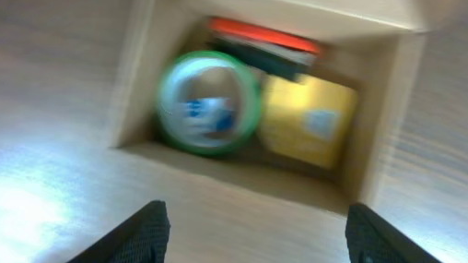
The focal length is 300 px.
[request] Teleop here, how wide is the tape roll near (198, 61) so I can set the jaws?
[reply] around 9.1 cm
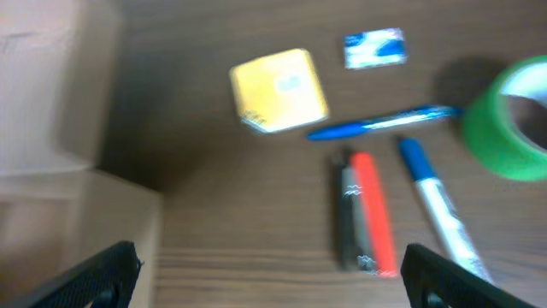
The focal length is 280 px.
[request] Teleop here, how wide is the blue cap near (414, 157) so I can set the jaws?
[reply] around 1.7 cm
